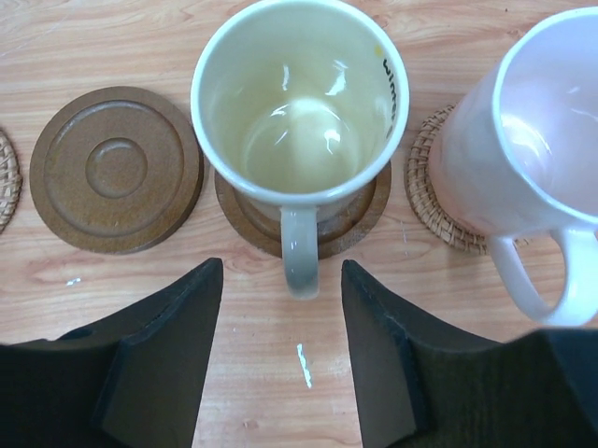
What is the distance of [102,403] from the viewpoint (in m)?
0.060

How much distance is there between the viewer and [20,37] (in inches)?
10.05

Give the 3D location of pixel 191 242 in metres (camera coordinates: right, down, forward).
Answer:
(-0.067, 0.013, 0.232)

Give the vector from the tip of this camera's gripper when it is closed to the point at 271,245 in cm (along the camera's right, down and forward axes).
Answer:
(-0.9, -0.5, 7.2)

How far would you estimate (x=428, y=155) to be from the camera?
0.747 ft

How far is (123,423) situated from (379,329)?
0.057 m

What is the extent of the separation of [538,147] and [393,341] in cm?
20.5

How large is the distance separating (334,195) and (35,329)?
219 millimetres

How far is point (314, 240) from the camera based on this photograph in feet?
0.465

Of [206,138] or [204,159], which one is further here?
[204,159]

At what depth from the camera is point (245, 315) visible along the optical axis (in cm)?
22.5

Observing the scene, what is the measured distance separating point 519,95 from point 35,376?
0.780 ft

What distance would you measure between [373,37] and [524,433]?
0.136 meters

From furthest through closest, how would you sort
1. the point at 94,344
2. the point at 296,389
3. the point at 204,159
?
the point at 204,159 → the point at 296,389 → the point at 94,344

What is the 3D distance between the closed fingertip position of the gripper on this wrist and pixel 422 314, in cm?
7.0

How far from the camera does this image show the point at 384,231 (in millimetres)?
229

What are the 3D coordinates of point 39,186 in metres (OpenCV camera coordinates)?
(-0.163, -0.023, 0.229)

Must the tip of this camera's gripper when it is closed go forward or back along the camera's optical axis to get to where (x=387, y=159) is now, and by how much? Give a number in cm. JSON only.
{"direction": "back", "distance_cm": 2.0}

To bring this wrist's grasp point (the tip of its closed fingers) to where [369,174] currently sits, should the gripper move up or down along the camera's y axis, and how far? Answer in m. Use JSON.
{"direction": "up", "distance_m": 0.036}

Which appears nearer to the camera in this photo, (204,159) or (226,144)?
(226,144)

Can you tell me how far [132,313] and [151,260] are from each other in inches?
5.93

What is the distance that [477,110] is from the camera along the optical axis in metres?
0.152

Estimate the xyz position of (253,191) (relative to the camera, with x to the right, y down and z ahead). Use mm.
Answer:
(-15, -11, 130)

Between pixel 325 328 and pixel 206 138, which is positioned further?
pixel 325 328

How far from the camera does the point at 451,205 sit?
0.657 feet

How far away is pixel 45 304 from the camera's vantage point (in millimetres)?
230

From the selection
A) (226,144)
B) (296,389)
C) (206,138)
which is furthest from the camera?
(296,389)
